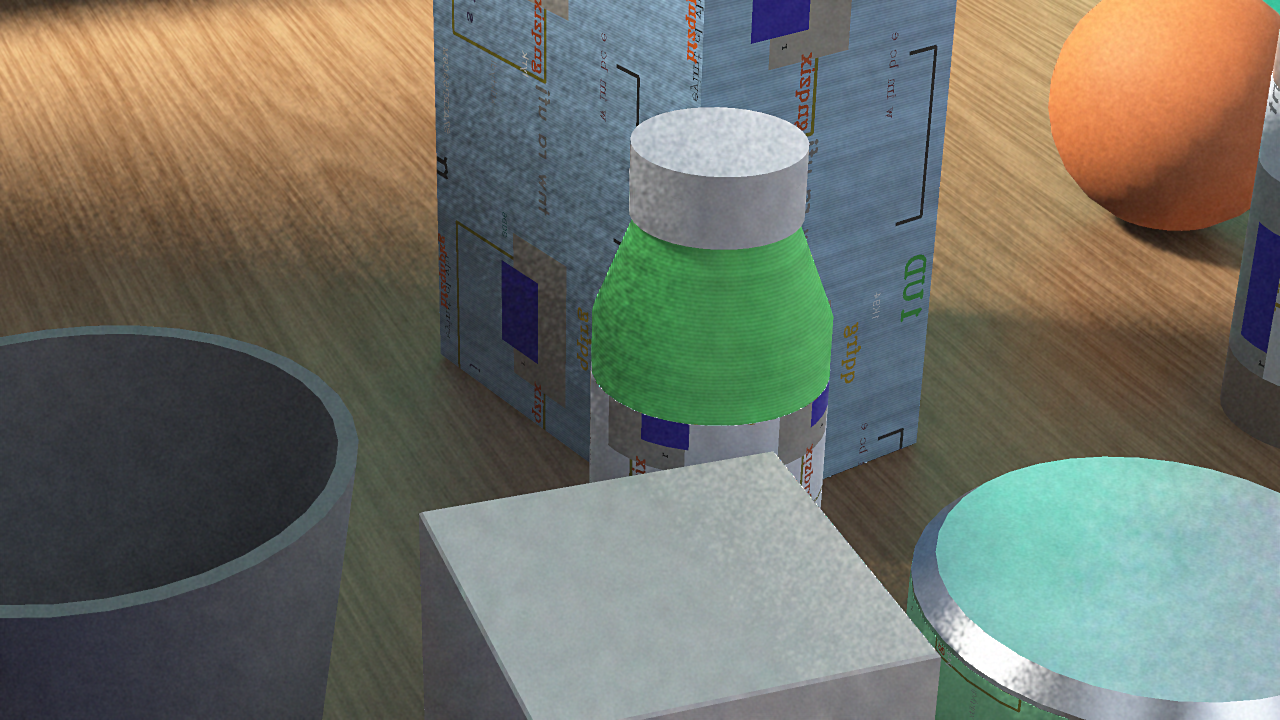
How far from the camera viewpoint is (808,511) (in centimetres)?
36.6

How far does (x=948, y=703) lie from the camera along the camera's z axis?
1.282 ft

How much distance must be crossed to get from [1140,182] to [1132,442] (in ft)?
0.313

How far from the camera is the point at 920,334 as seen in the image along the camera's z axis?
1.615 feet

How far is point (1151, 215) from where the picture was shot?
1.932 ft

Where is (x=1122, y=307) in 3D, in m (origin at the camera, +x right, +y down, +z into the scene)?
(0.120, -0.013, 0.569)

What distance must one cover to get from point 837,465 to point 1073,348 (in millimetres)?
87

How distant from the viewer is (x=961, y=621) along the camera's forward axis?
38.8 centimetres

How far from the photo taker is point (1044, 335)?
0.554 m

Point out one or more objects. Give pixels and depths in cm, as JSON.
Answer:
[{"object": "ball", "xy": [1165, 107], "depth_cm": 56.8}]

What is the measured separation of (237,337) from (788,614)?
239 millimetres

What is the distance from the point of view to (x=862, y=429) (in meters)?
0.493

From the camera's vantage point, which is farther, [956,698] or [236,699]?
[956,698]

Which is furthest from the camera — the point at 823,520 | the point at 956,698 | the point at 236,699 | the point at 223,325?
the point at 223,325

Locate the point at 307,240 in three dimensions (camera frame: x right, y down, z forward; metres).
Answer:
(-0.086, -0.031, 0.592)

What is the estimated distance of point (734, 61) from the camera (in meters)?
0.428

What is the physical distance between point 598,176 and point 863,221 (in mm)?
55
